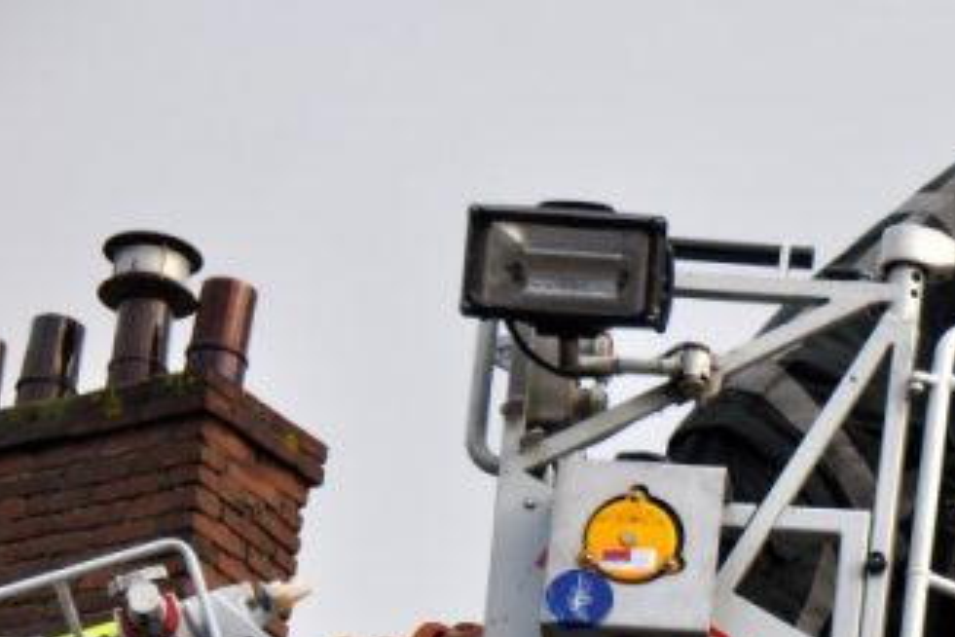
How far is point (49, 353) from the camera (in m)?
23.925
